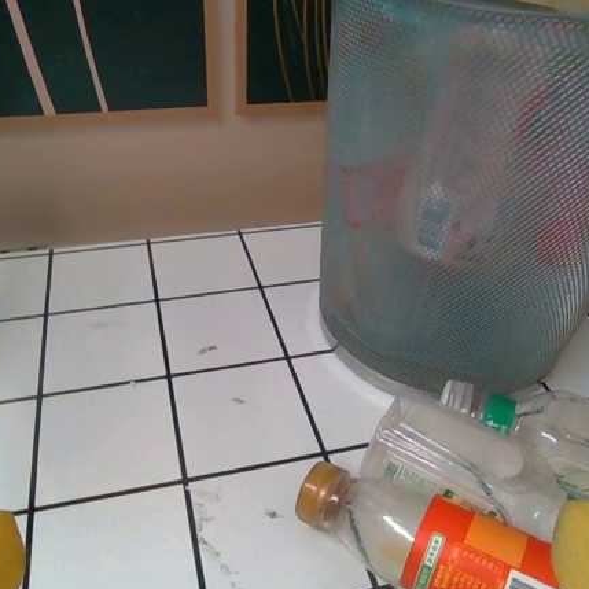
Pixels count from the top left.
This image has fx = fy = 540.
Prompt: Turned a quarter turn counterclockwise, would the green-capped bottle at (548, 446) sit above the orange-labelled bottle at (459, 549) in the picture?
Response: yes

Prompt: In top-left-origin pixel coordinates, would checking whether the y of the green-capped bottle at (548, 446) is below the y of the orange-labelled bottle at (459, 549) numerically return true?
Response: yes

Prompt: If this photo were printed and then turned round through a full circle, which side would the orange-labelled bottle at (459, 549) be on, left or right?
Response: right

